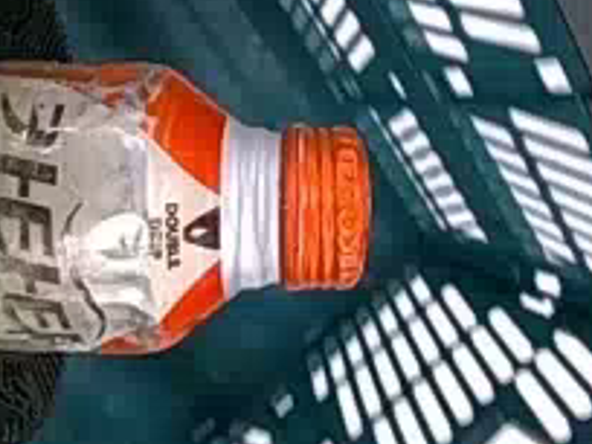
the surface at (433, 428) distance to camera ... 0.293 metres.
depth order the surface at (155, 262) vs the surface at (88, 361) - farther ... The surface at (88, 361).
the surface at (309, 294) depth estimate ... 0.405 metres.
distance from the surface at (88, 361) to the surface at (433, 428) ... 0.194 metres.
